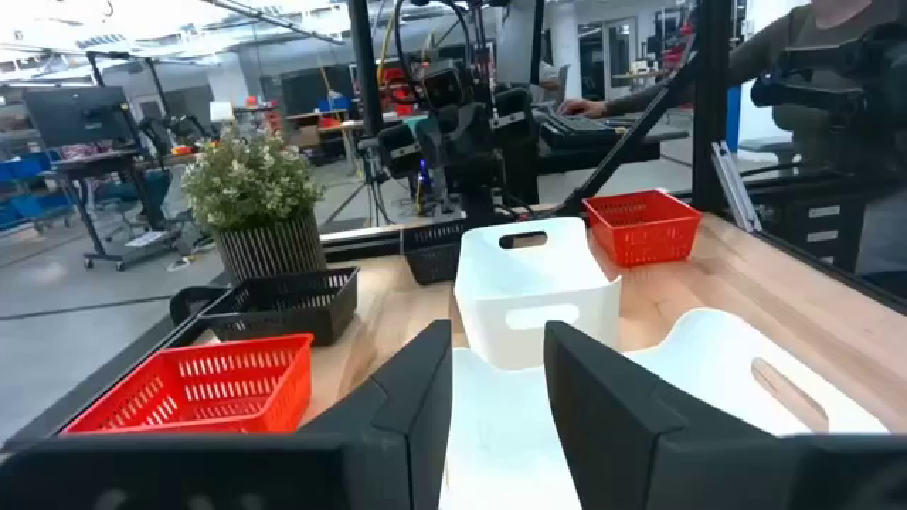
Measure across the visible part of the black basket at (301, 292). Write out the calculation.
Actual size ≈ 17.5 cm
Opposite edges: (207, 320), (355, 304)
Apparent size = sqrt((355 - 207)^2 + (320 - 304)^2) = 149 px
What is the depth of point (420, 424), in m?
0.064
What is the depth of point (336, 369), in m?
0.512
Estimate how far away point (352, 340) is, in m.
0.560
